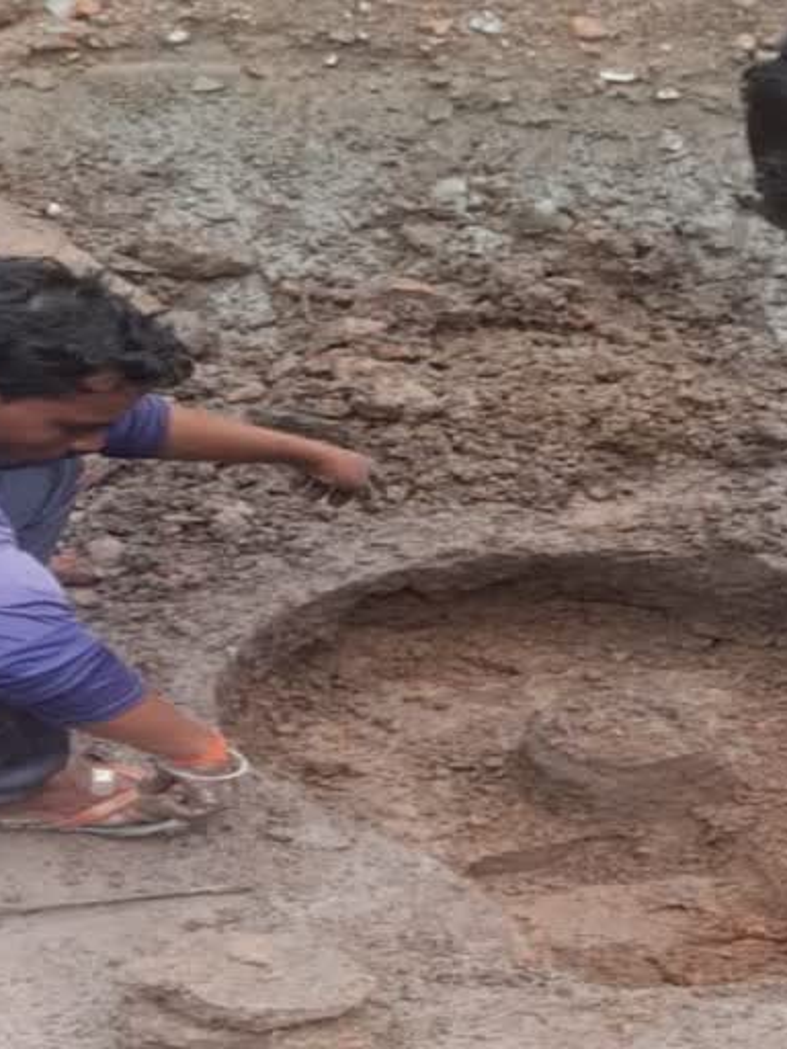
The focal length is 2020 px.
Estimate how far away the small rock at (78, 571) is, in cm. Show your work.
Edges: (56, 553), (89, 586)
Physical size ~ 8.1 cm
Size in pixels = sqrt((89 - 56)**2 + (586 - 553)**2) = 47 px
Distance = focal length * physical size / size in pixels = 2020 * 8.1 / 47 = 348.1 cm
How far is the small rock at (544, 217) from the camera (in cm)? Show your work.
Edges: (514, 217), (574, 219)
Physical size ~ 13.4 cm
Size in pixels = sqrt((574 - 514)**2 + (219 - 217)**2) = 60 px
Distance = focal length * physical size / size in pixels = 2020 * 13.4 / 60 = 451.1 cm
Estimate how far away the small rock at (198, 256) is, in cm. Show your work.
Edges: (124, 248), (257, 268)
Physical size ~ 29.2 cm
Size in pixels = sqrt((257 - 124)**2 + (268 - 248)**2) = 134 px
Distance = focal length * physical size / size in pixels = 2020 * 29.2 / 134 = 440.2 cm
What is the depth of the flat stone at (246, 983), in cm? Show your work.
Edges: (120, 989), (374, 989)
Physical size ~ 31.5 cm
Size in pixels = 374 - 120 = 254 px
Distance = focal length * physical size / size in pixels = 2020 * 31.5 / 254 = 250.5 cm
